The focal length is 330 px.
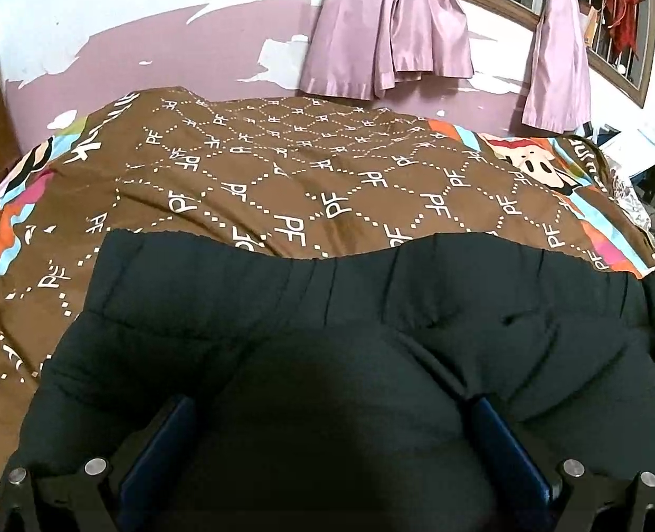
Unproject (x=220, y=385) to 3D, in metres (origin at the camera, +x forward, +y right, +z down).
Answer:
(0.127, -0.047, 0.050)

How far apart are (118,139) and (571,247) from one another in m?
0.692

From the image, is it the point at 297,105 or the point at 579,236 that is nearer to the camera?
the point at 579,236

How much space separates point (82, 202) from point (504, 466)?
42.3cm

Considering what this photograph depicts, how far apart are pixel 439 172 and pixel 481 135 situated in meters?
0.587

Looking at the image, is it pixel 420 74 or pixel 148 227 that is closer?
pixel 148 227

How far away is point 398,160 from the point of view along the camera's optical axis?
392 millimetres

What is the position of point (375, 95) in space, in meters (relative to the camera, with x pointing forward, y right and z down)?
(0.848, 0.135, -0.504)

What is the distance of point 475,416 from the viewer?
0.101 meters

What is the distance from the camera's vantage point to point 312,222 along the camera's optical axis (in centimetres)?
28.8

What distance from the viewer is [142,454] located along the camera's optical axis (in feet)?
0.223

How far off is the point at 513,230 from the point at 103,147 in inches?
24.54

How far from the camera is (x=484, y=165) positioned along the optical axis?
383 millimetres

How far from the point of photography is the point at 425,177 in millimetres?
359

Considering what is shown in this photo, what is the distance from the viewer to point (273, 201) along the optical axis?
296 mm

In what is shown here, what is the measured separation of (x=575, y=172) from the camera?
2.520 feet

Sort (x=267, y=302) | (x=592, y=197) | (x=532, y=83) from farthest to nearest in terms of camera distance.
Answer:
1. (x=532, y=83)
2. (x=592, y=197)
3. (x=267, y=302)

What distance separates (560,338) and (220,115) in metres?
0.621

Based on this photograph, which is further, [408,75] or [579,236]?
[408,75]

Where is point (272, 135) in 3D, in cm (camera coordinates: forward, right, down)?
(56.8, -10.3, -24.7)

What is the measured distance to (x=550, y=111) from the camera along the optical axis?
2.783 feet

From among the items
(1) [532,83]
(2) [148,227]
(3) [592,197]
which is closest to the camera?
(2) [148,227]

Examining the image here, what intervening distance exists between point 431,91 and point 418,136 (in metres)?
0.536
